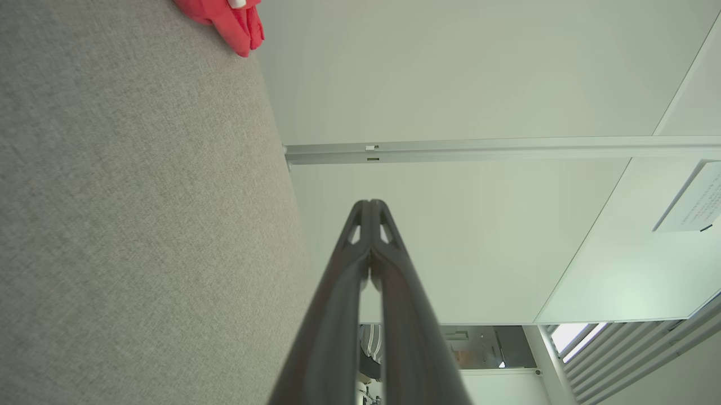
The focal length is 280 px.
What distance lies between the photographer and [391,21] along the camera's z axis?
53.1 cm

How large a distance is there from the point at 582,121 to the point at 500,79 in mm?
208

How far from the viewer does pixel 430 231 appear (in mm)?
810

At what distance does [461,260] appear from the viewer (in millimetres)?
861

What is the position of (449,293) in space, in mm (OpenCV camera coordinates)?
(311, 356, 963)

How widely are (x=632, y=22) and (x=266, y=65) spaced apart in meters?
0.68

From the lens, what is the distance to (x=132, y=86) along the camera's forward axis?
0.15m

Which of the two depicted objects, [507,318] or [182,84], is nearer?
[182,84]

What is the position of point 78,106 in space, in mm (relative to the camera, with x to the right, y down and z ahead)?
(-131, -40, 119)

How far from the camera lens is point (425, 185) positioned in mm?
719

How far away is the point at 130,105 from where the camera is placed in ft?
0.48

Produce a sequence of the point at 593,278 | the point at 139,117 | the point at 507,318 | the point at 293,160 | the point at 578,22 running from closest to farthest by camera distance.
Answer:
the point at 139,117, the point at 578,22, the point at 293,160, the point at 593,278, the point at 507,318

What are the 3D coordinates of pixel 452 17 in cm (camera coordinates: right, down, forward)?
(16.9, -32.5, 49.9)

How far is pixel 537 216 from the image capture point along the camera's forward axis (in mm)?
736

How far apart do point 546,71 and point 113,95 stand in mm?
647

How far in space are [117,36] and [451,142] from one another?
0.61m

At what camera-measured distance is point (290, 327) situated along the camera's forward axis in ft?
1.25

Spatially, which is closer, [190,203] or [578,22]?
[190,203]

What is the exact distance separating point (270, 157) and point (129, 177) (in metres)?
0.20

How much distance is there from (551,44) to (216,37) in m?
0.56

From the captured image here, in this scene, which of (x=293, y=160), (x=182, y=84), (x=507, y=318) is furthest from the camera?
(x=507, y=318)

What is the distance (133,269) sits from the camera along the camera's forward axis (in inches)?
5.82

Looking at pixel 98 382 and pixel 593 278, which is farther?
pixel 593 278
